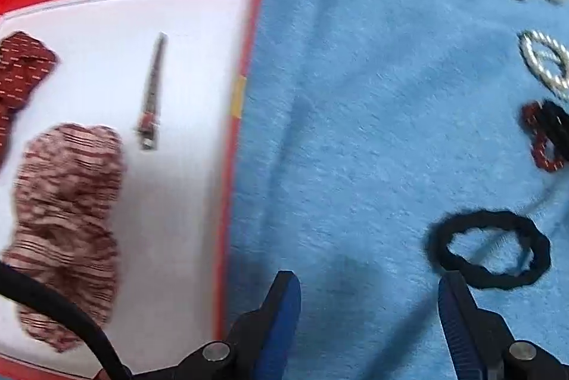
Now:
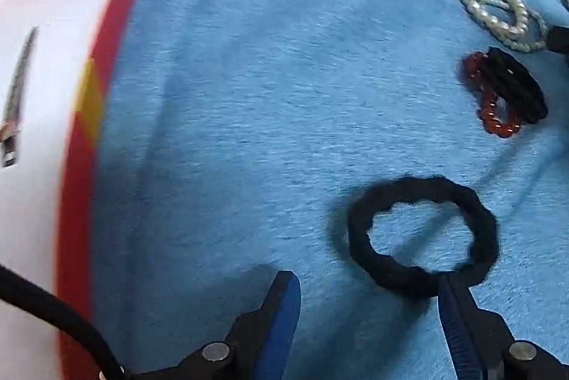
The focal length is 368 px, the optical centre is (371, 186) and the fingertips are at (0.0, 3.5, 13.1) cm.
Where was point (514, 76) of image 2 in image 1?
[561, 124]
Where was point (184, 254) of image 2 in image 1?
[310, 241]
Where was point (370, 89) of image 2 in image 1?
[451, 126]
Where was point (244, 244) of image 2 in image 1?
[357, 236]
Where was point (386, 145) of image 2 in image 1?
[463, 171]
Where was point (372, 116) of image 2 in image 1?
[452, 147]
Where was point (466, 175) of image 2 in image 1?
[521, 200]
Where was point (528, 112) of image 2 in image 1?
out of view
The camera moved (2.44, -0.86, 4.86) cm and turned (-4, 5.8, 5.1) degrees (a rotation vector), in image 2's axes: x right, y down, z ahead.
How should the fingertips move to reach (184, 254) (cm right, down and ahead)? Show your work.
Same point in image 1: (310, 241)
Lens distortion: too large to triangulate
Depth: about 12.1 cm
Right of the camera: about -6.9 cm
Down from the camera: about 2.5 cm
From the fingertips = (right, down, depth) - fingertips = (-6.9, 2.5, 12.1) - (0.0, 3.5, 13.1) = (-6.9, -1.0, -1.0) cm
Between the fingers? no
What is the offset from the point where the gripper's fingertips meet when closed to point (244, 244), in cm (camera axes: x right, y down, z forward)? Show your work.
Same point in image 1: (357, 236)
Lens distortion: too large to triangulate
Depth: about 13.0 cm
Right of the camera: about -4.7 cm
Down from the camera: about 2.2 cm
From the fingertips = (right, down, depth) - fingertips = (-4.7, 2.2, 13.0) - (0.0, 3.5, 13.1) = (-4.7, -1.3, -0.1) cm
Between the fingers? maybe
